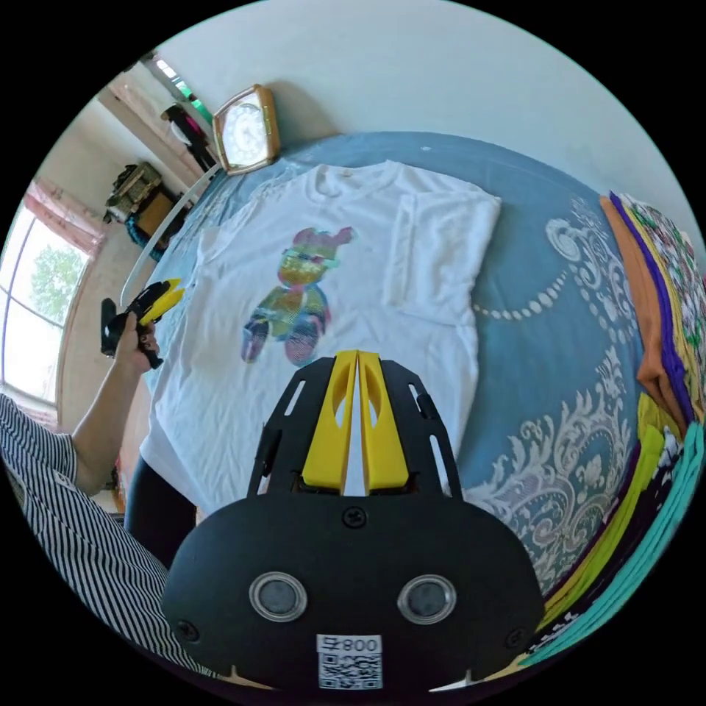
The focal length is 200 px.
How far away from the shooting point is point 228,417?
30.0 centimetres

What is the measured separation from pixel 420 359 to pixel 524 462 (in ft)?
0.599

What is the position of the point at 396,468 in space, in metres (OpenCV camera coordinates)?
(0.013, 0.037, 0.061)

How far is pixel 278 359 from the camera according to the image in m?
0.300

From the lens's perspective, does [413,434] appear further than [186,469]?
No

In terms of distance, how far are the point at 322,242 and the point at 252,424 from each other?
1.096ft

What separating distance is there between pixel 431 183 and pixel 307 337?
38.4 centimetres

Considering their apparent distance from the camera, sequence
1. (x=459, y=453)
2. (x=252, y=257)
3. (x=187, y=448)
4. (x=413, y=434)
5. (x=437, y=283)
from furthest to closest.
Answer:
(x=252, y=257)
(x=187, y=448)
(x=437, y=283)
(x=459, y=453)
(x=413, y=434)

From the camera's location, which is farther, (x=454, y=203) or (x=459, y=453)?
(x=454, y=203)

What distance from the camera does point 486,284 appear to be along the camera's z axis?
0.788 feet

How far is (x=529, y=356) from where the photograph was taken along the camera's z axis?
7.93 inches

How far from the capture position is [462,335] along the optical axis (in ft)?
0.759

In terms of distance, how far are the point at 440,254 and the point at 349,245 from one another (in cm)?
15.1

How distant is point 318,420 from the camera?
7.7cm

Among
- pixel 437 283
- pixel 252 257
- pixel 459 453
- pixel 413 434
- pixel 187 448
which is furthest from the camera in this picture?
pixel 252 257

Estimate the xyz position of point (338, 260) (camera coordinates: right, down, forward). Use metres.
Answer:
(-0.028, -0.160, 0.318)

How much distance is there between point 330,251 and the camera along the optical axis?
0.329 m

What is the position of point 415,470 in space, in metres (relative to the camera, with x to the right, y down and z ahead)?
(0.020, 0.037, 0.060)

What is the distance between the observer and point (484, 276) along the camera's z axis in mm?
244

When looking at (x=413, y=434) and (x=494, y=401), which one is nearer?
(x=413, y=434)

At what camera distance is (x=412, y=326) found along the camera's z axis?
25.3 cm

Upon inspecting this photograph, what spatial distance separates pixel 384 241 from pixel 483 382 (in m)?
0.258

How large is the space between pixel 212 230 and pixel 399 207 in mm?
618
